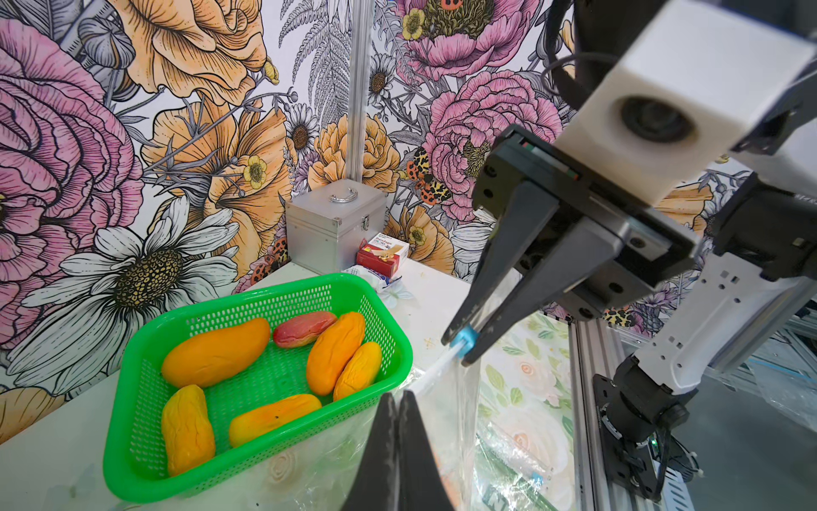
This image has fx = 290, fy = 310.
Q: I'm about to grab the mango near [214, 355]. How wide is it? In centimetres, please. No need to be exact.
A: 8 centimetres
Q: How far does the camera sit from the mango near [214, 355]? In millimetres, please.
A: 446 millimetres
